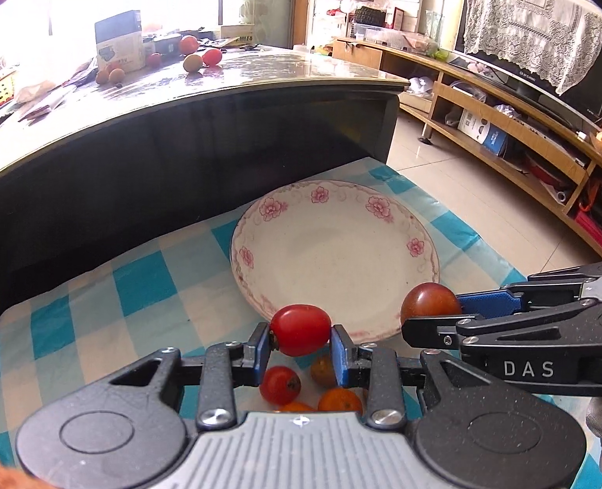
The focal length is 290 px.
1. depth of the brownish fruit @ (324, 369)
18.6 cm
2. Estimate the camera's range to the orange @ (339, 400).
16.8 cm
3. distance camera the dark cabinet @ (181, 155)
24.2 cm
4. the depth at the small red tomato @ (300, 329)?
13.8 cm
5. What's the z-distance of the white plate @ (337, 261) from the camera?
26.6 cm
